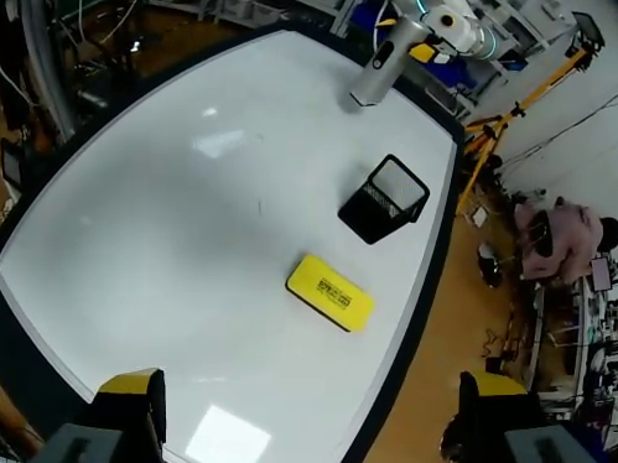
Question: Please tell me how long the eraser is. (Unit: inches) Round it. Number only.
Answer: 4

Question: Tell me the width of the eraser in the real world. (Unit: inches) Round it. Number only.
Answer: 2

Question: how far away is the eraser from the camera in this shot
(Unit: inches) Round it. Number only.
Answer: 12

